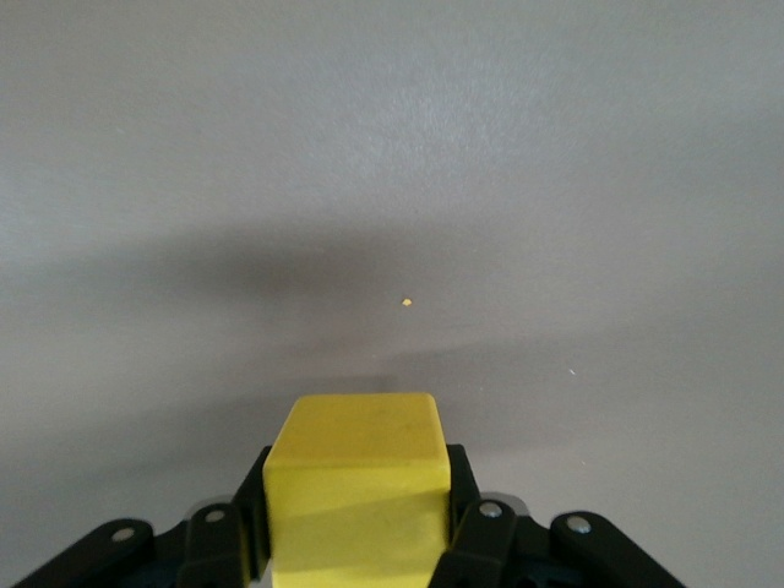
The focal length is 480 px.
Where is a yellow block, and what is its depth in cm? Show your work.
Location: (358, 462)
Edge pixels: (265, 490), (448, 490)
Size in pixels = 448 - 265 = 183 px
Actual size ≈ 4.9 cm
Distance = focal length × actual size / size in pixels = 480 × 4.9 / 183 = 12.9 cm
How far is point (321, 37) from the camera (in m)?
0.177
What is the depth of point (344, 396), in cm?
16.9
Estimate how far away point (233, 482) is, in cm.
21.4
